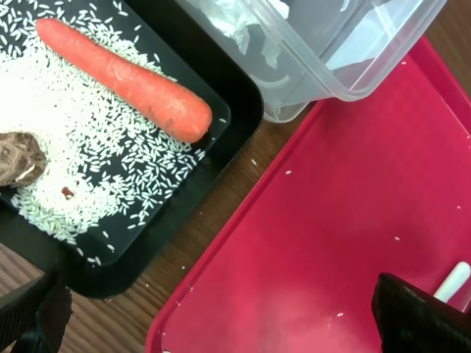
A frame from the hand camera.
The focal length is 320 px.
(1) Tell me which way, left or right, the TCP should go for the black tray at (197, 63). Reply in plain English.
Solution: Left, I think.
(2) Tell me which way, left or right, the TCP should go for the red tray at (395, 201). Reply in plain English.
Solution: Right, I think.
(3) Tell me which way, left or right, the TCP should go for the orange carrot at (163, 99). Reply in plain English.
Solution: Left, I think.
(4) would 10in of forward travel leave the gripper short of the orange carrot
Solution: no
(5) How far forward along the approach axis does the black tray at (197, 63) sit relative to the gripper's fingertips? Reply in plain English.
Solution: Around 7.5in forward.
